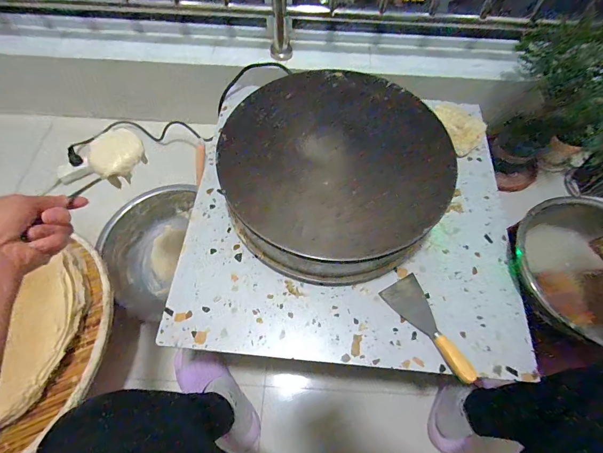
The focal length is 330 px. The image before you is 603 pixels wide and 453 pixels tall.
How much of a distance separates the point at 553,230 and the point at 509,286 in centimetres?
22.1

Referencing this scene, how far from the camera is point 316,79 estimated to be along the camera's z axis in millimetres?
626

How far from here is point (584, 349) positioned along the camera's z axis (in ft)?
1.591

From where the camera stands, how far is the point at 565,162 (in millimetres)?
1019

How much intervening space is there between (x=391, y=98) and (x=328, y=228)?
0.919ft

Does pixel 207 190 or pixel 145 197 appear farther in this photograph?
pixel 145 197

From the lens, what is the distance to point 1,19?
3.315ft

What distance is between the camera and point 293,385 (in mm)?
759

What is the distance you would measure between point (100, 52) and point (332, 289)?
3.779 ft

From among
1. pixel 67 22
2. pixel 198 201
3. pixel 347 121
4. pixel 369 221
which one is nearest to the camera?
pixel 369 221

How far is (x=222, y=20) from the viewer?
0.902m

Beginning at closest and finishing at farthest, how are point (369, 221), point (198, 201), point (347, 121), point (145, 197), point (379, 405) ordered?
1. point (369, 221)
2. point (347, 121)
3. point (198, 201)
4. point (379, 405)
5. point (145, 197)

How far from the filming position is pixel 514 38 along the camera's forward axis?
32.44 inches

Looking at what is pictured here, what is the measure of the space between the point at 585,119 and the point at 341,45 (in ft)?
2.308

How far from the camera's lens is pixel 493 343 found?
1.719 ft

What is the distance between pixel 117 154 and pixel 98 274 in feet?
0.993

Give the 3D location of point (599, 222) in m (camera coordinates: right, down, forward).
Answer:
(0.534, -0.007, 0.583)

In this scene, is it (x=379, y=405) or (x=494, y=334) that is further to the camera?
(x=379, y=405)

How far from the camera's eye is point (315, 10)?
2.830 feet

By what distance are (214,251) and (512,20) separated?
2.956 feet

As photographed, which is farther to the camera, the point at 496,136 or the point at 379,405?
the point at 496,136

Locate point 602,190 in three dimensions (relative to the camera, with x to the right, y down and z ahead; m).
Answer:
(0.931, -0.112, 1.008)

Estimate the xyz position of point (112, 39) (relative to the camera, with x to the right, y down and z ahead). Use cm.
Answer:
(-62.0, -61.2, 106.7)
